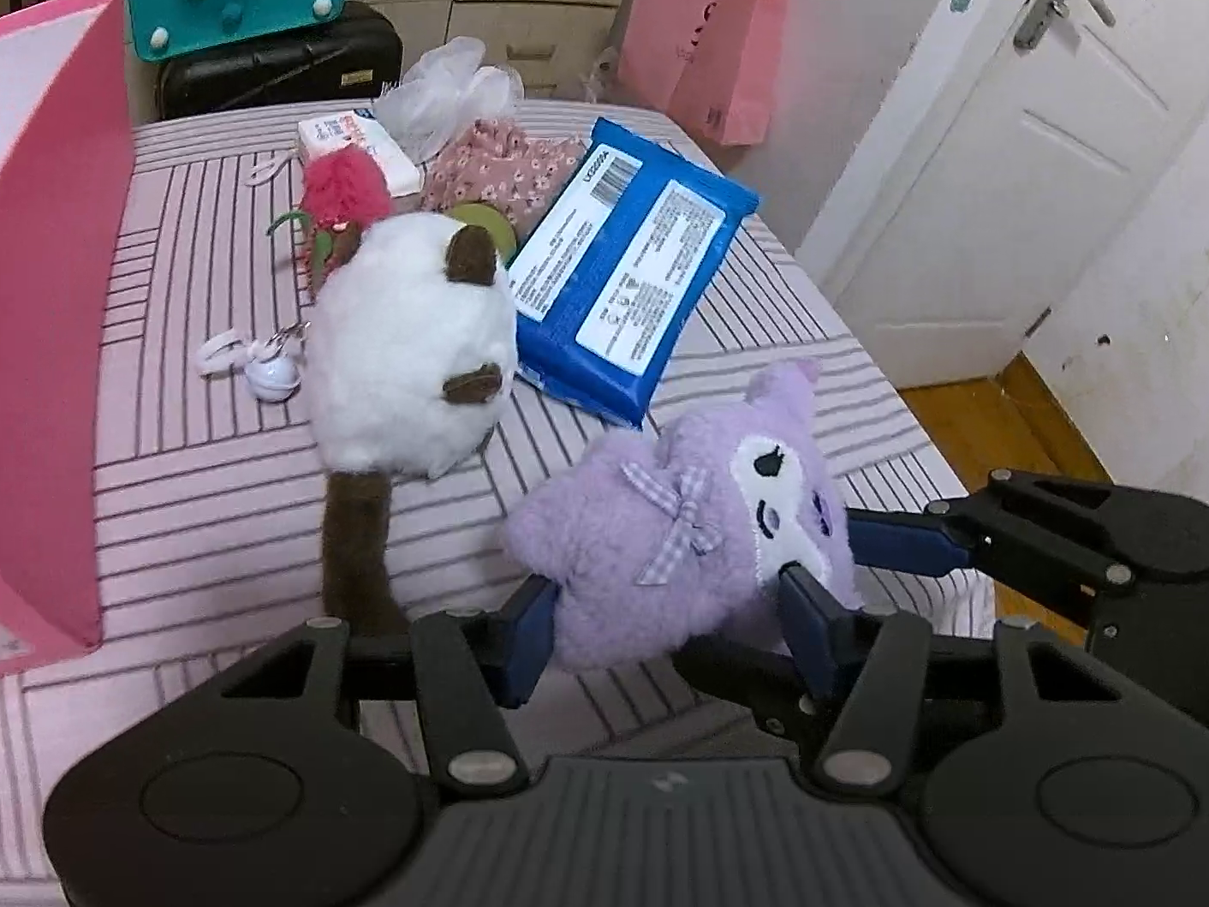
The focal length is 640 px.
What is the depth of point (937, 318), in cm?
122.3
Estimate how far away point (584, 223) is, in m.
0.257
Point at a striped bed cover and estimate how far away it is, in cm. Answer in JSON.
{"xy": [197, 437], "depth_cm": 18.1}
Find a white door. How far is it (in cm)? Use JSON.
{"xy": [1045, 146], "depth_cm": 86.9}
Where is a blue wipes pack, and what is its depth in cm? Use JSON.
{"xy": [625, 265], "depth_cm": 26.0}
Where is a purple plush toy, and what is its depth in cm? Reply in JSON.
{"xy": [659, 540], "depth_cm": 15.1}
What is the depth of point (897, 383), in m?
1.393
